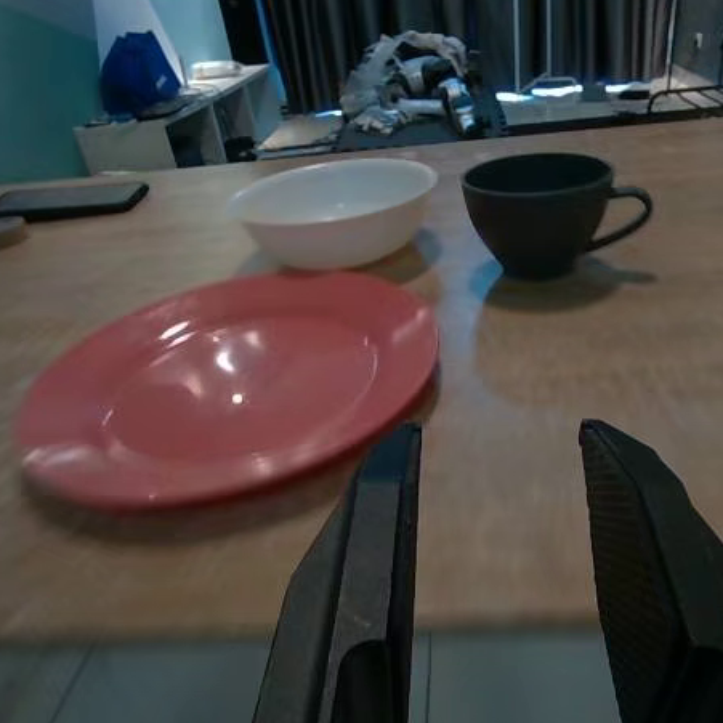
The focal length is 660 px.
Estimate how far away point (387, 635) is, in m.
0.07
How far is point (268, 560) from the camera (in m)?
0.24
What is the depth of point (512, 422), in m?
0.29
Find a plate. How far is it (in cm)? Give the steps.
Pixel: (122, 430)
Opposite edges: (19, 445), (436, 331)
Size in pixels = √((436 − 19)² + (445 − 331)²) = 432 px
True size ≈ 20.2 cm
Distance = focal length × true size / size in pixels = 660 × 20.2 / 432 = 30.9 cm
